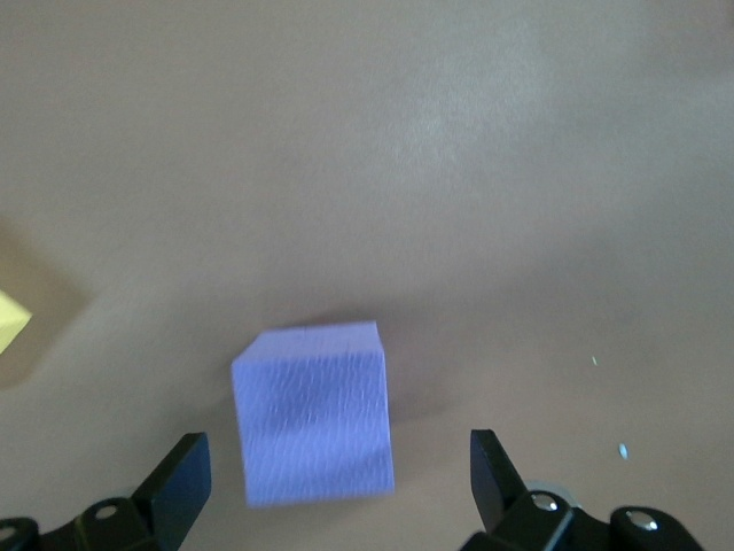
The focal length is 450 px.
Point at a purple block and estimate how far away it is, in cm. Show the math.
Location: (310, 383)
Endpoints: (239, 421), (386, 406)
Apparent span = sqrt((386 - 239)^2 + (421 - 406)^2) = 148 px
Physical span ≈ 5.8 cm
Distance = focal length * physical span / apparent span = 450 * 5.8 / 148 = 17.6 cm
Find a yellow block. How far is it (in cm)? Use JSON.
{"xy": [14, 316], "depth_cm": 21.8}
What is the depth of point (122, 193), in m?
0.221
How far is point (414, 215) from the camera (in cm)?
22.9
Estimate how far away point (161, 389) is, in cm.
23.2
